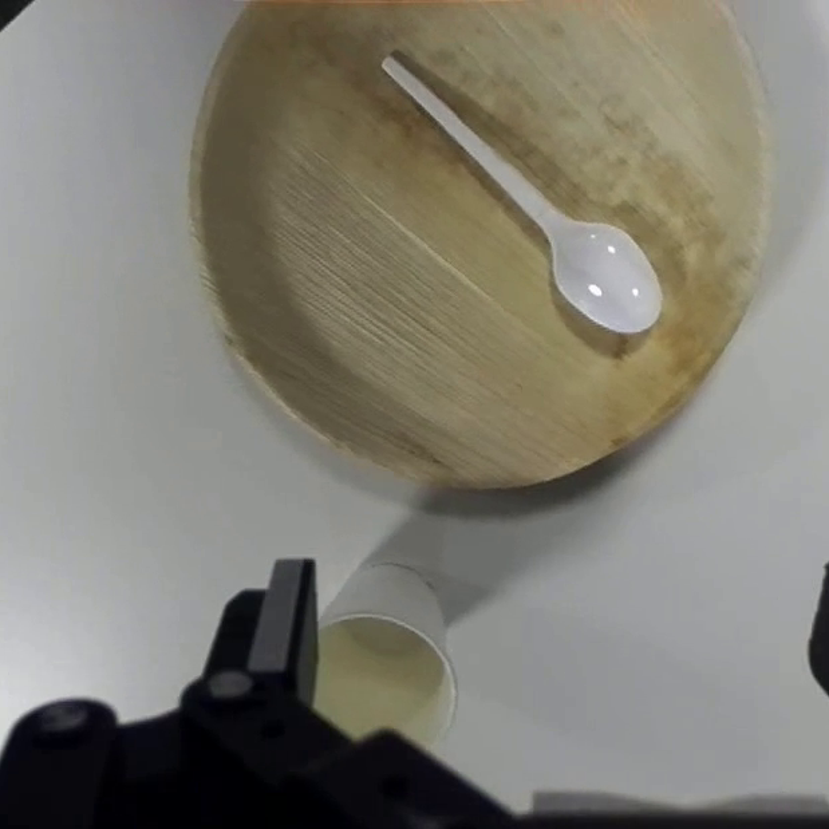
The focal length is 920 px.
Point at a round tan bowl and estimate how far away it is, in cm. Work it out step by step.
Pixel: (402, 330)
Edge pixels: (198, 244), (762, 244)
Span in pixels = 762 - 198 = 564 px
Real span ≈ 24.2 cm
Depth = focal length × real span / span in pixels = 920 × 24.2 / 564 = 39.5 cm
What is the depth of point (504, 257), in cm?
42.0
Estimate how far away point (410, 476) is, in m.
0.433
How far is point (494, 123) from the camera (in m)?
0.403
